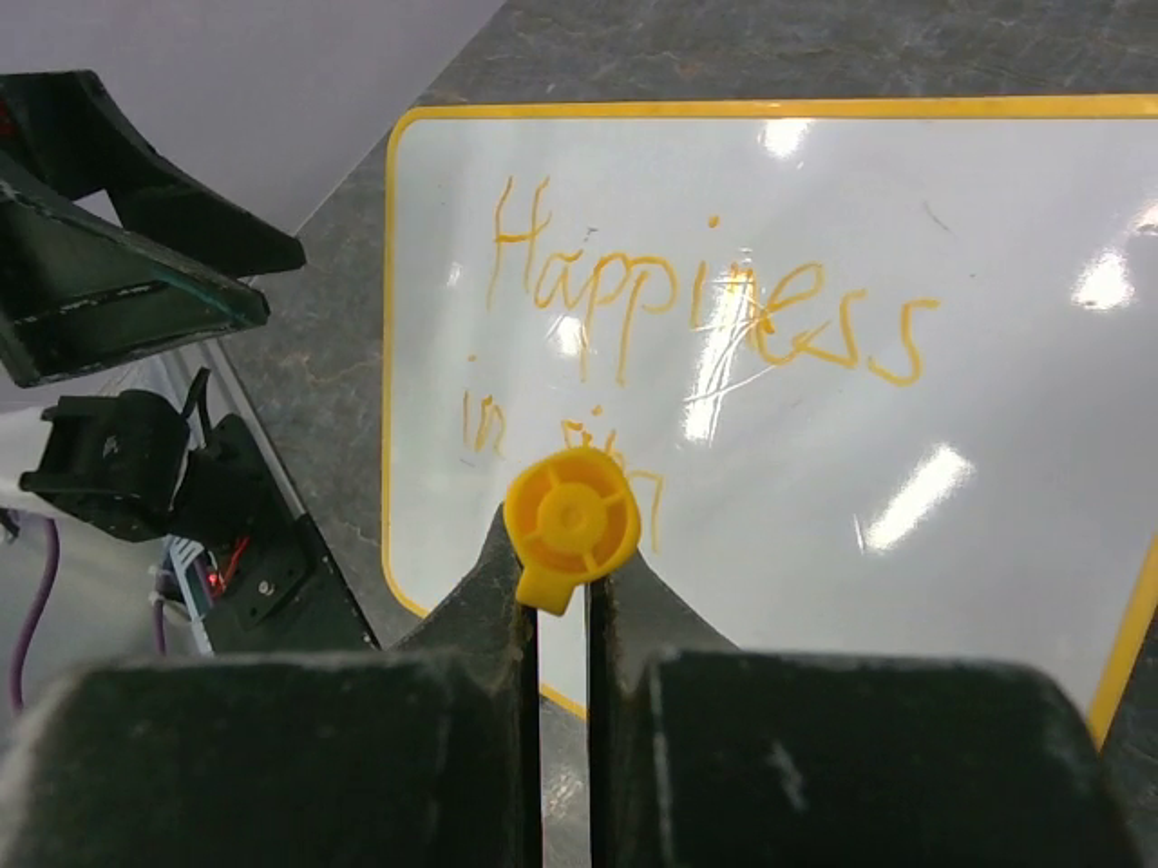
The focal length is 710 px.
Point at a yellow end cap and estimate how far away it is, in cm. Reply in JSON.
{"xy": [569, 510], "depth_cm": 8.4}
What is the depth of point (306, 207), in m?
0.705
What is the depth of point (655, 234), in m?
0.266
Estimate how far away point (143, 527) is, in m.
0.462
